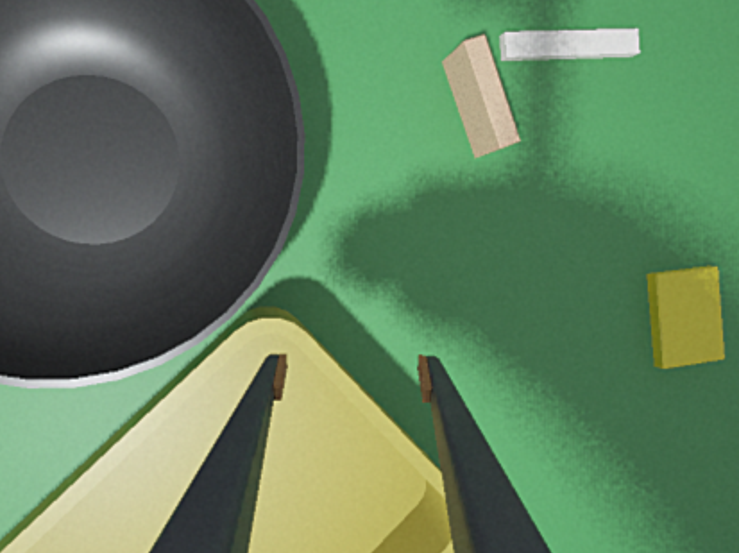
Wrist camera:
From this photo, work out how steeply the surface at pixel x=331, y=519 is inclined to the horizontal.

approximately 0 deg

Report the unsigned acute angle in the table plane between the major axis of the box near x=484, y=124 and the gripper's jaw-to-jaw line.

approximately 69 deg

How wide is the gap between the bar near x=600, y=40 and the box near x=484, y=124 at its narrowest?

approximately 0.02 m

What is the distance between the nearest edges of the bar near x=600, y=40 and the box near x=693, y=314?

approximately 0.12 m

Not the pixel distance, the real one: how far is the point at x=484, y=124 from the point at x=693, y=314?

approximately 0.17 m

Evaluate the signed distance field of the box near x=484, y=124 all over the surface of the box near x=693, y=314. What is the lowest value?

approximately 0.12 m

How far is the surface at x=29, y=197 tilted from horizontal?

approximately 0 deg

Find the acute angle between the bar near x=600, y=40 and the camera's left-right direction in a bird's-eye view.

approximately 5 deg

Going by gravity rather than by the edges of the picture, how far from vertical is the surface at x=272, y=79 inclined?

approximately 25 deg

